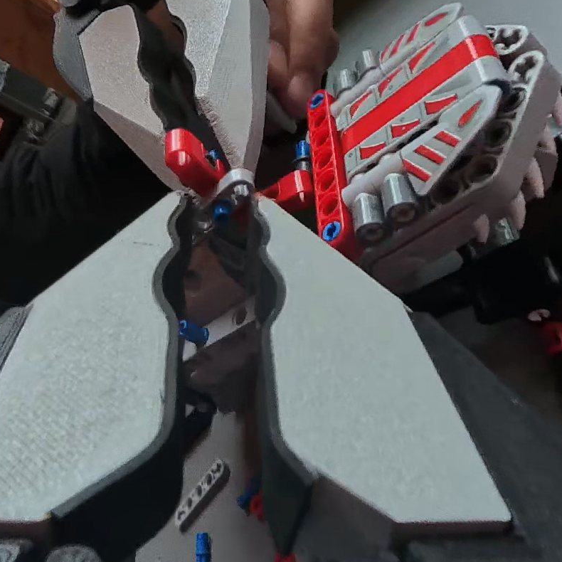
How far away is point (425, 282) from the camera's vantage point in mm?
179

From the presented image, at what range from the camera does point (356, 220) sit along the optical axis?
0.126m

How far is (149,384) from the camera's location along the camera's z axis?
0.263 ft

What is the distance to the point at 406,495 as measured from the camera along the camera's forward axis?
7.0 centimetres
